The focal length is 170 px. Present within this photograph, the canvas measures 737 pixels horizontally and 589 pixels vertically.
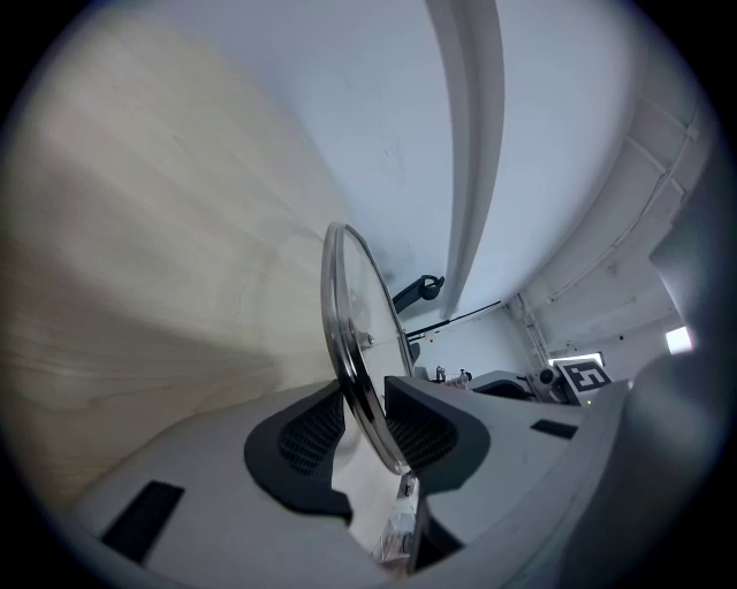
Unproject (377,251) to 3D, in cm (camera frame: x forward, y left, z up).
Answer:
(120.2, -6.3, 29.6)

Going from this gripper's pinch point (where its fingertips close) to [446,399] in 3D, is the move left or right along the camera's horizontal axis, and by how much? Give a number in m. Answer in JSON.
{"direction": "right", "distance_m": 0.029}

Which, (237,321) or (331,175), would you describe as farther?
(331,175)

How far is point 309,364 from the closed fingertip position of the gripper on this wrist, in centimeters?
7.9

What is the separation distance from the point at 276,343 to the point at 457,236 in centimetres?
143.6

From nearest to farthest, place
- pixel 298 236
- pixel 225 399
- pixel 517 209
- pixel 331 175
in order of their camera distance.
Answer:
pixel 225 399 < pixel 298 236 < pixel 331 175 < pixel 517 209

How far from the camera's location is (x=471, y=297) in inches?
82.42

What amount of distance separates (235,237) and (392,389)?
0.16m

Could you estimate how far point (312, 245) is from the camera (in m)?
0.26

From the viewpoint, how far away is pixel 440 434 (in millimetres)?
60

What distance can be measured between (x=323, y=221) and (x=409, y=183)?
676mm

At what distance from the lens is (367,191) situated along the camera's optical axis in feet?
2.60

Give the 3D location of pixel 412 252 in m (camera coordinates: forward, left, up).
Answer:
(1.303, -0.346, 0.316)

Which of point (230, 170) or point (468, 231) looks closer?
point (230, 170)

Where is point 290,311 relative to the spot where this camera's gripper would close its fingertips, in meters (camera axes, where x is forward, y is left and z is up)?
(0.049, 0.082, 0.036)

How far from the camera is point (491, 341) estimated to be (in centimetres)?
326.5

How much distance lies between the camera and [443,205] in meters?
0.95

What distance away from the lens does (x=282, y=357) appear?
0.13 metres

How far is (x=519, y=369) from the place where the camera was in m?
2.89

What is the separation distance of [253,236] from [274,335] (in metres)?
0.09

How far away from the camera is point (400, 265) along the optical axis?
1409 millimetres

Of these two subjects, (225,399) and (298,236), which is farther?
(298,236)

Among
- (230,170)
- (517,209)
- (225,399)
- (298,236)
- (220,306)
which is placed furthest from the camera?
(517,209)

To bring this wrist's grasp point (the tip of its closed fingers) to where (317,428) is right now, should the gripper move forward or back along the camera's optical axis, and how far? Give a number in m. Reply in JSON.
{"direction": "back", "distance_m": 0.033}

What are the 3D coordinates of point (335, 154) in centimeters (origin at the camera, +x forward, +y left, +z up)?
(60.4, 13.5, 57.7)

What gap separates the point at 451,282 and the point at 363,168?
64.15 inches

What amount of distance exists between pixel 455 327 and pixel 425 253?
2861 millimetres
